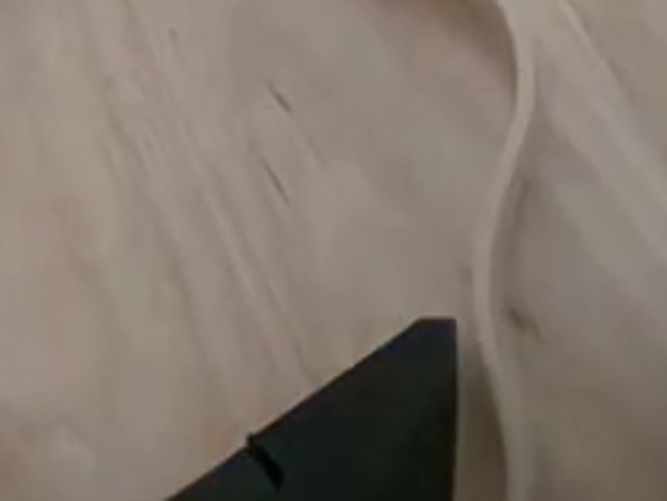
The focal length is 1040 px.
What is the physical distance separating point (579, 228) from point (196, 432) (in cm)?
4.8

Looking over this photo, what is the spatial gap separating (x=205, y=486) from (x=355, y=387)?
1.9 centimetres

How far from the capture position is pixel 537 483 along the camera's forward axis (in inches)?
4.36

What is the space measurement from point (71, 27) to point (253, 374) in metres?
0.049

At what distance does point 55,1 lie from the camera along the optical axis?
0.134 metres

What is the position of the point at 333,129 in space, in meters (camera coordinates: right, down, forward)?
(0.000, -0.014, 0.122)

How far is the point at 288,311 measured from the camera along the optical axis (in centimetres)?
12.0

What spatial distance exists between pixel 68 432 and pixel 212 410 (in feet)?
0.055

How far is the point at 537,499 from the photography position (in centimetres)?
11.1

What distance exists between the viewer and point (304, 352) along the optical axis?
0.119m

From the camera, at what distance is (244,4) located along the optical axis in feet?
0.419

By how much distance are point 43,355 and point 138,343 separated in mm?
11

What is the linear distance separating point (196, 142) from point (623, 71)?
0.051 meters

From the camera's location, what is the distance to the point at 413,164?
119 mm

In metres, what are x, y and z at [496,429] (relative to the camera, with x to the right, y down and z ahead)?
(0.018, 0.019, 0.112)

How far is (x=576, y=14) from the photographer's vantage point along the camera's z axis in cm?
11.7

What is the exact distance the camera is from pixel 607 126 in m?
0.114

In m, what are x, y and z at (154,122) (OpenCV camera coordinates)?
(-0.021, -0.015, 0.128)
